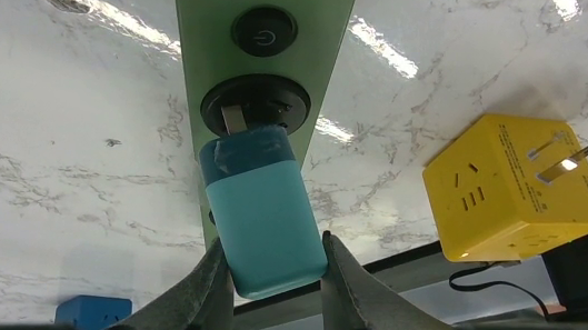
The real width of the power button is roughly 1.6 centimetres.
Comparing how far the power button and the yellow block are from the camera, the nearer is the power button.
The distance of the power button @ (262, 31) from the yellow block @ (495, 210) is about 15.1 centimetres.
